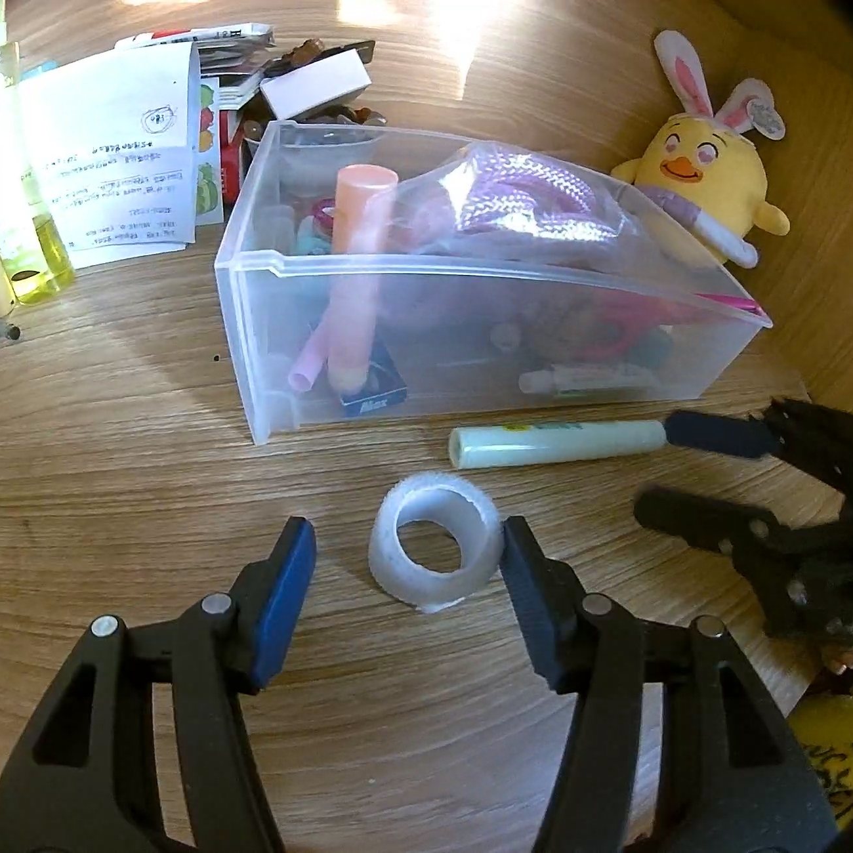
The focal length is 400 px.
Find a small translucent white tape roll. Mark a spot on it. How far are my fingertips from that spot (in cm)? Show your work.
Where the fingertips would meet: pixel (407, 530), depth ≈ 13.1 cm
Small translucent white tape roll: pixel (449, 502), depth ≈ 12.2 cm
Forward = object depth − fingertip depth = 12.2 − 13.1 = -0.9 cm
Right of the fingertips ≈ 1.3 cm
Down from the fingertips ≈ -1.1 cm
Straight-line distance = √(forward² + right² + down²) = √((-0.9)² + 1.3² + (-1.1)²) = 1.9 cm
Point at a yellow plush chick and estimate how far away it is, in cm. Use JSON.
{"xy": [701, 158], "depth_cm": 24.2}
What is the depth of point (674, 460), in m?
0.175
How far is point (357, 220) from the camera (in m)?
0.088
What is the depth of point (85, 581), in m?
0.099
